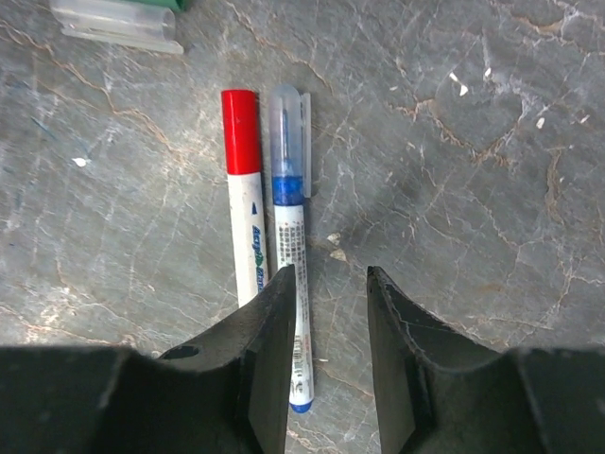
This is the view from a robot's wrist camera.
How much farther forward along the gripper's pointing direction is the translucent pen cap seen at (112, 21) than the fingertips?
2.7 inches
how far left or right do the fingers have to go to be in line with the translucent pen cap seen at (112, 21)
Left 3.1 inches
